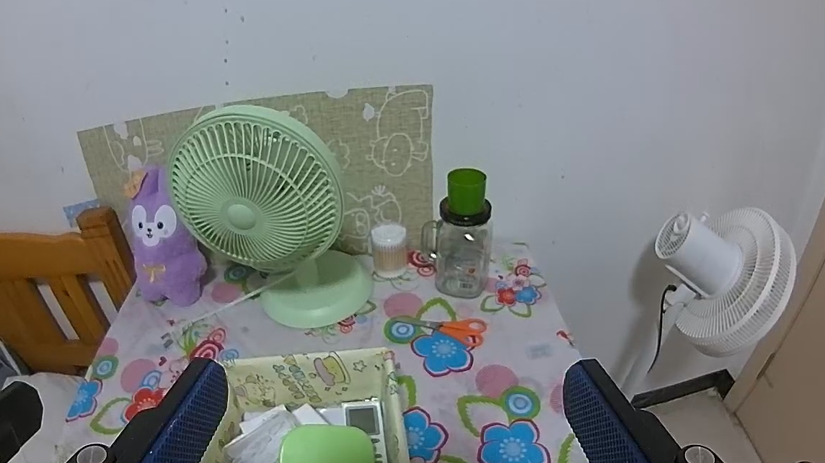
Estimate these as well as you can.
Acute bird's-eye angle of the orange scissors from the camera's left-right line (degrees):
19
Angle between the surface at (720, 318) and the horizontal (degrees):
63
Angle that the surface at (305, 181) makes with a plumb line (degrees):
7
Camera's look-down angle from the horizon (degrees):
32
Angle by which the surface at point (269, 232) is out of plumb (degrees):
11
